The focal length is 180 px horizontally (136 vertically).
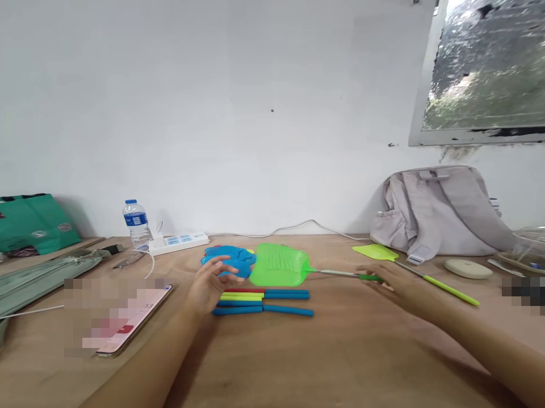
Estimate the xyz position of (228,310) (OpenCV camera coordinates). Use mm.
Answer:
(-83, 268, 332)

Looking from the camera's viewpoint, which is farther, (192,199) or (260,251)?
(192,199)

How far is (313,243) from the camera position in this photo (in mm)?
651

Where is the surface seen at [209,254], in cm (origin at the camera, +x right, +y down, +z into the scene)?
(-19.9, 20.8, 54.7)

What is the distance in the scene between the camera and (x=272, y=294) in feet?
1.25

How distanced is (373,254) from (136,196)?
2.991 ft

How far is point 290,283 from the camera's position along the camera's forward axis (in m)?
0.33

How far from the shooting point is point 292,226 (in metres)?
0.73

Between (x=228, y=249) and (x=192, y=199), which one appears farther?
(x=192, y=199)

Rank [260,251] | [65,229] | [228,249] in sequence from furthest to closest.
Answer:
[65,229]
[228,249]
[260,251]

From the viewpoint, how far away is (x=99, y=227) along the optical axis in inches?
28.84

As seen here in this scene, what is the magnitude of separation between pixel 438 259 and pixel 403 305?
0.37 meters

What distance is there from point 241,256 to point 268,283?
22.8cm

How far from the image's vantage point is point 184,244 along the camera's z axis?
0.60 m

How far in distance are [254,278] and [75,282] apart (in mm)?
356

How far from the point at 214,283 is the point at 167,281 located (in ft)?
0.60

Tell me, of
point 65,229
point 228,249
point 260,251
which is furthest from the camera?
point 65,229

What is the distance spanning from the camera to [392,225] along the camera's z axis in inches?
23.94

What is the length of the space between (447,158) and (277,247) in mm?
792

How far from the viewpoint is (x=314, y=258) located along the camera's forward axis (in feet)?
1.78

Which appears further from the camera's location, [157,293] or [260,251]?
[157,293]

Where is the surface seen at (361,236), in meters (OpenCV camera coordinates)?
(0.345, 0.168, 0.740)

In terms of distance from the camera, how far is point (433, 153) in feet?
2.32
